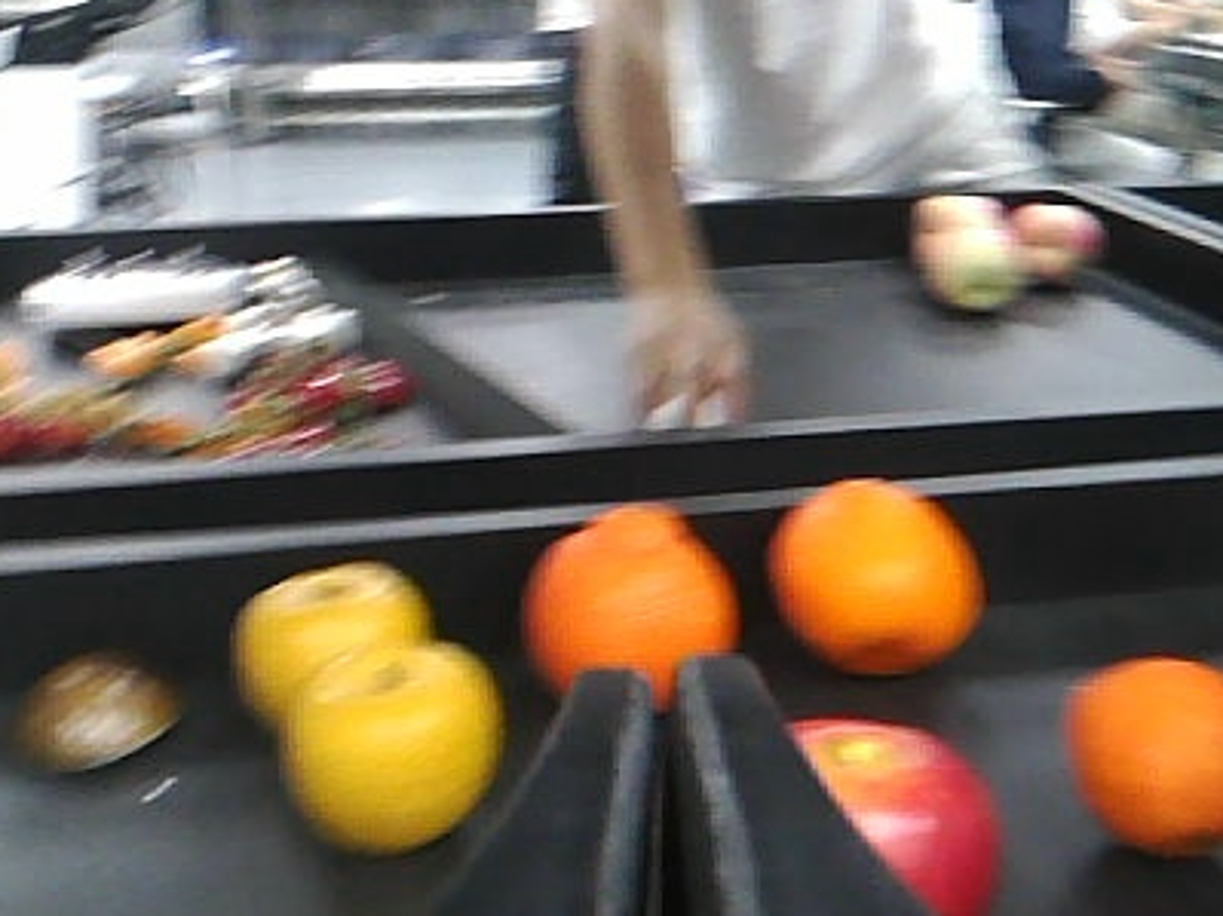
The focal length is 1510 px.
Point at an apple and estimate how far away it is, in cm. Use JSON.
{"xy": [902, 785], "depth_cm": 51.8}
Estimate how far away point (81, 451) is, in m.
1.071
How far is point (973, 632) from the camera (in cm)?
81.2
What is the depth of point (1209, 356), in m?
1.318
